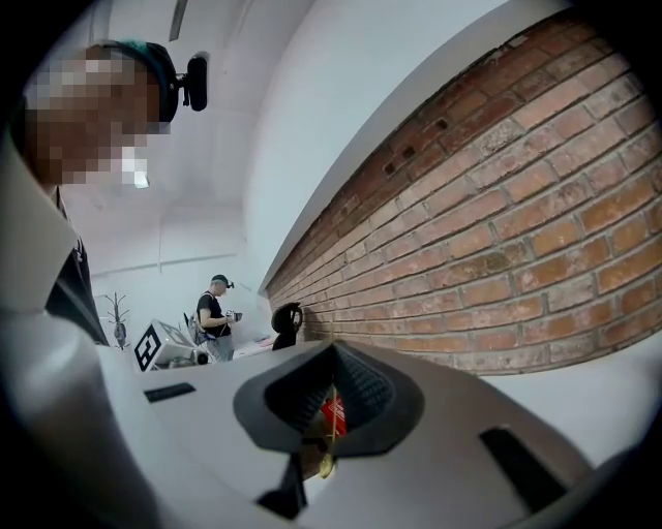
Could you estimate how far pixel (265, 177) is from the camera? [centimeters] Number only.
110.6
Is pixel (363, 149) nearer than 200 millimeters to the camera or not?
No
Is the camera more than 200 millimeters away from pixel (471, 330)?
Yes
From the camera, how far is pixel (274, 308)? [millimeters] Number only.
2022
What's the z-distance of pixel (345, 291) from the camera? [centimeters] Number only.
68.6
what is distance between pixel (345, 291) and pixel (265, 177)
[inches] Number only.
43.3
